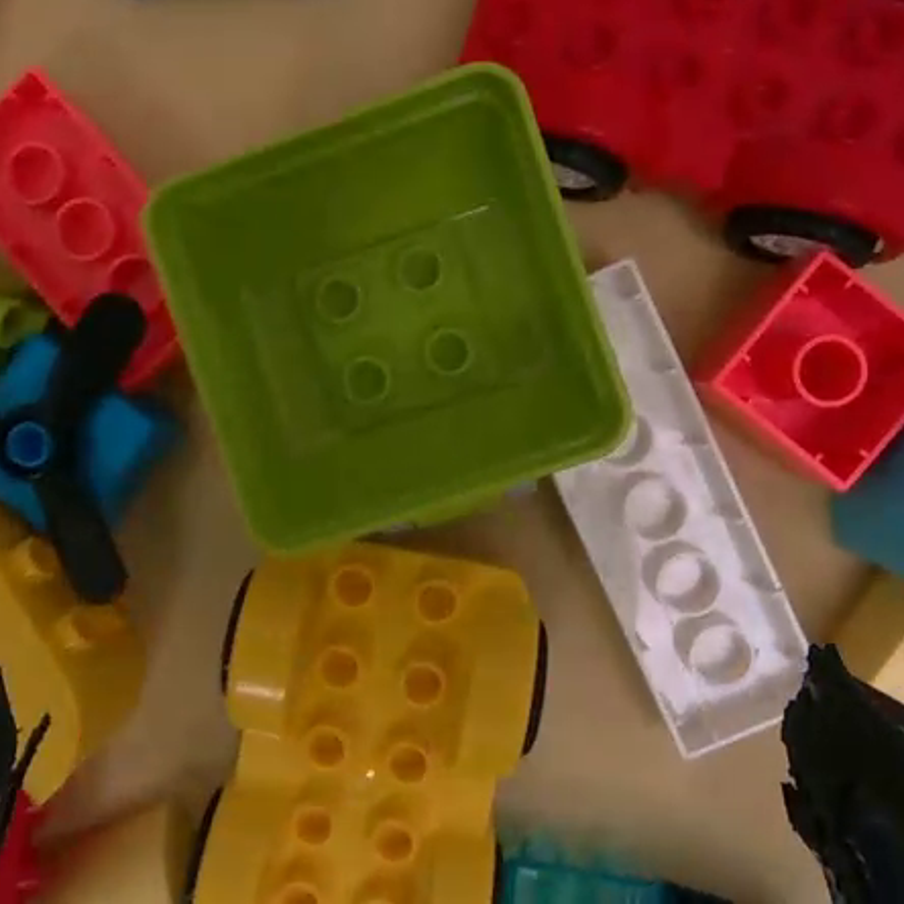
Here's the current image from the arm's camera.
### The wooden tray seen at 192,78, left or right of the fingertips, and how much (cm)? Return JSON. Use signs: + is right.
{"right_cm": -4.5}

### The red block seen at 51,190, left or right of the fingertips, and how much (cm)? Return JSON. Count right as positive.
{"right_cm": -7.3}

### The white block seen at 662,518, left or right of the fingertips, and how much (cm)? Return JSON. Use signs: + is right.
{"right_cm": 5.3}

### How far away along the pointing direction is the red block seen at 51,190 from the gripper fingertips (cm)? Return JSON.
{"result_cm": 10.2}

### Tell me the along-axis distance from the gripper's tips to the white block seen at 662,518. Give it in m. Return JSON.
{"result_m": 0.063}

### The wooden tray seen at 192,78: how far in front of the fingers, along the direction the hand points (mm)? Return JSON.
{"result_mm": 123}

